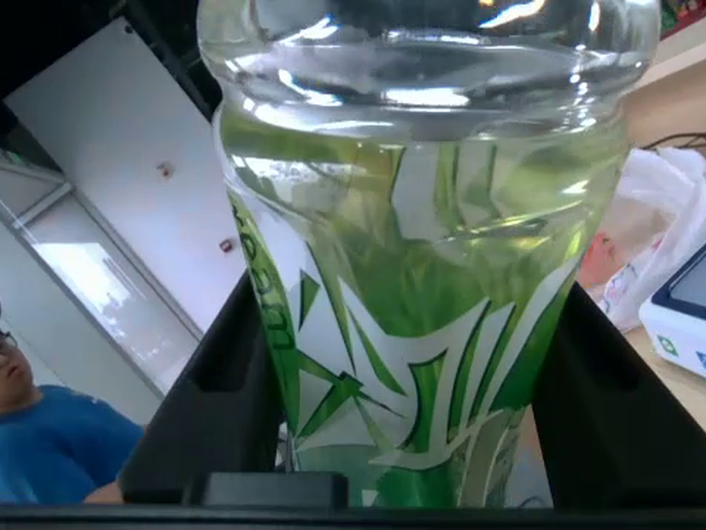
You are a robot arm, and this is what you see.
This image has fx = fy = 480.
distance from camera to the point at (697, 68): 718 millimetres
the point at (650, 290) z distance from camera: 486 millimetres
more distant of the point at (611, 270) / the point at (692, 89): the point at (692, 89)
camera range to the point at (659, 106): 838 millimetres
the point at (611, 270) ↔ the point at (650, 290) distance: 138 millimetres
the point at (161, 181) range from camera: 3354 millimetres
